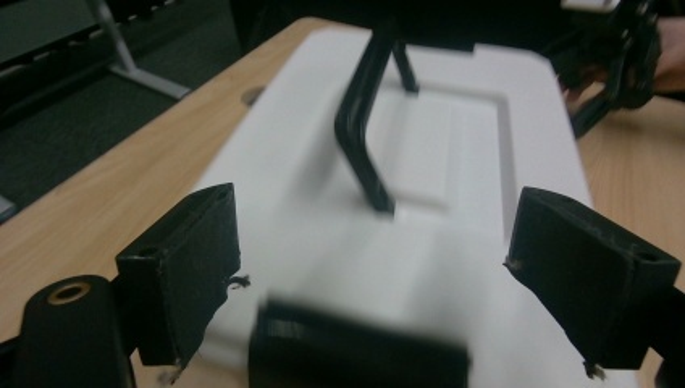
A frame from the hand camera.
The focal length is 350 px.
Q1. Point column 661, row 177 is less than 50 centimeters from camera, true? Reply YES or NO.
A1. YES

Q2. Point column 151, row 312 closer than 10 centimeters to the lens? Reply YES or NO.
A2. YES

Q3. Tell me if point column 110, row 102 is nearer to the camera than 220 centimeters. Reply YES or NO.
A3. YES

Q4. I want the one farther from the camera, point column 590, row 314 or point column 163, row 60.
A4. point column 163, row 60

